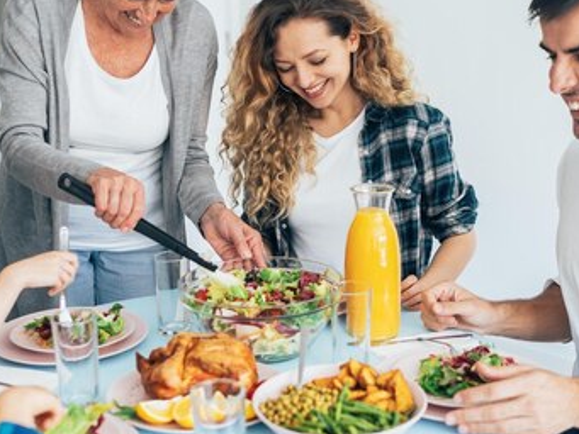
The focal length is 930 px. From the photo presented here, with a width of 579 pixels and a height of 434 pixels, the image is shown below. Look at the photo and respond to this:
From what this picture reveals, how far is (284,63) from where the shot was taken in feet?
6.84

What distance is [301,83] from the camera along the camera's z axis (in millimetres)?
2081

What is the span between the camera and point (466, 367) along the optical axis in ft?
4.79

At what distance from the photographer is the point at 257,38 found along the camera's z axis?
2.13 m

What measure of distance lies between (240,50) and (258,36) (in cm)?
7

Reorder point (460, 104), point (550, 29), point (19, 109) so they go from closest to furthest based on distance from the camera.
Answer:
1. point (550, 29)
2. point (19, 109)
3. point (460, 104)

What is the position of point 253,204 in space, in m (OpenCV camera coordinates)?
(-0.09, -0.03, 2.23)

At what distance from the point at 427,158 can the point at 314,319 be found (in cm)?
69

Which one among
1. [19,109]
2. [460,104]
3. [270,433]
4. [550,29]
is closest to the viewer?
[270,433]

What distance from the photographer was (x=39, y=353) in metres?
1.64

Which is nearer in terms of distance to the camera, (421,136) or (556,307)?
(556,307)

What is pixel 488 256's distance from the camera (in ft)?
11.9

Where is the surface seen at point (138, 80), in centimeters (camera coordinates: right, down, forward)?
(-36, -32, 221)

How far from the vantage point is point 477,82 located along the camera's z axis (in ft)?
11.5

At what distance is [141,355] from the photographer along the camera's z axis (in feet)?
5.12

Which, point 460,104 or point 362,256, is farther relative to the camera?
point 460,104

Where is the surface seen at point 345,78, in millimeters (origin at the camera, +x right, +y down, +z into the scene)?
(127, -315, 2145)

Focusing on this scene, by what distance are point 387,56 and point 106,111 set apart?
67 cm

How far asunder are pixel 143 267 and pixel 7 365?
0.69 metres

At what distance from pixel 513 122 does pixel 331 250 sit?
1500mm

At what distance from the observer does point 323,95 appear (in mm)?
2122

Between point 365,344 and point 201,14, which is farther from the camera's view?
point 201,14

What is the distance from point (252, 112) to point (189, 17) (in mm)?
290
